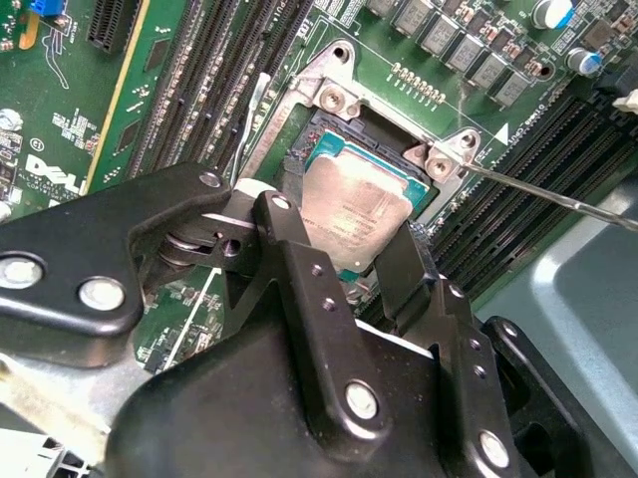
When the surface at (399, 118) and the surface at (41, 237) are compared by camera distance, the farther is the surface at (399, 118).
Relative to the camera, the surface at (524, 324) sits at a depth of 7 in.
Along the camera's viewing axis, the surface at (572, 267) is 6 in out.
Looking at the surface at (316, 51) and the surface at (130, 277), the one further back is the surface at (316, 51).
The surface at (512, 67) lies at roughly 5 in from the camera.
As the crow flies, the surface at (572, 267) to the surface at (399, 118) is 4 in.
Between the surface at (130, 277) and the surface at (524, 324), the distance is 6 in.
